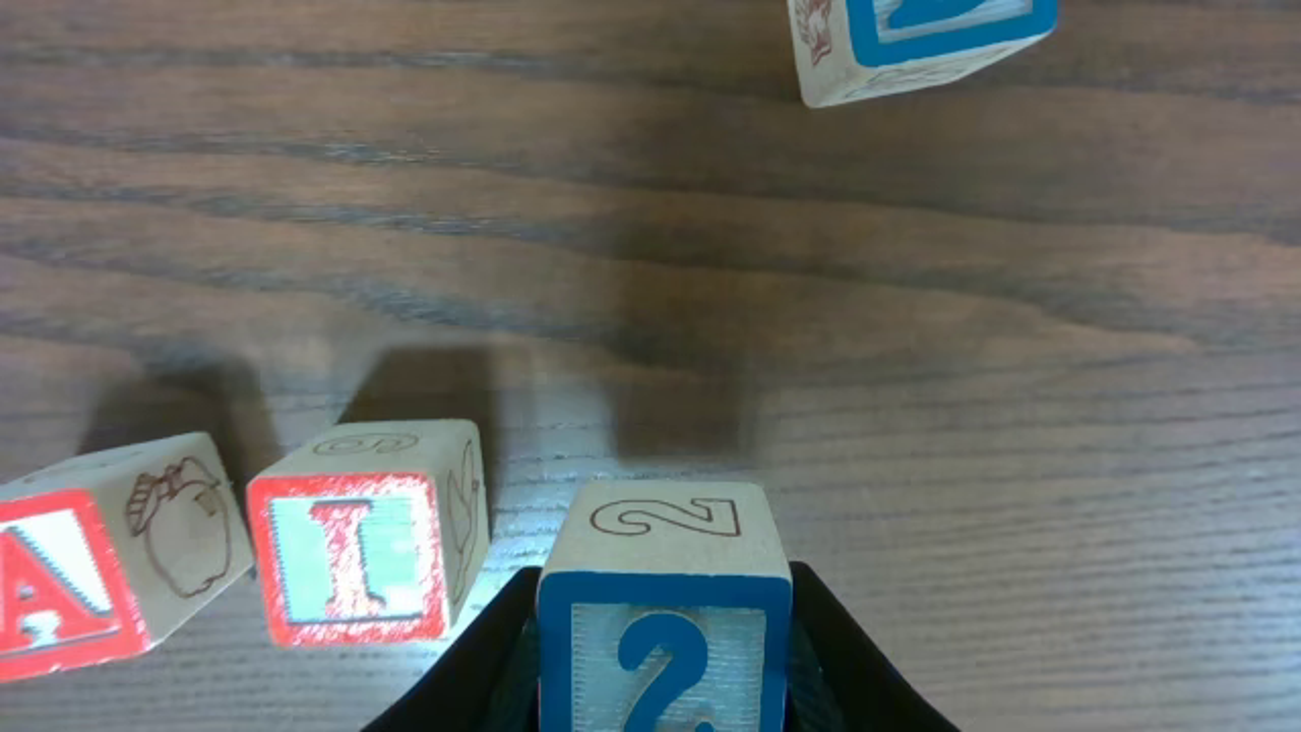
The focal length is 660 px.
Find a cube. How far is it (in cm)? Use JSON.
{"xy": [125, 537], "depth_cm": 10.6}
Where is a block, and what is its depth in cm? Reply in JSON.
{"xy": [665, 572], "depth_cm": 7.4}
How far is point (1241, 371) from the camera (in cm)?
13.4
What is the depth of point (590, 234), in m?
0.125
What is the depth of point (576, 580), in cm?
7.4
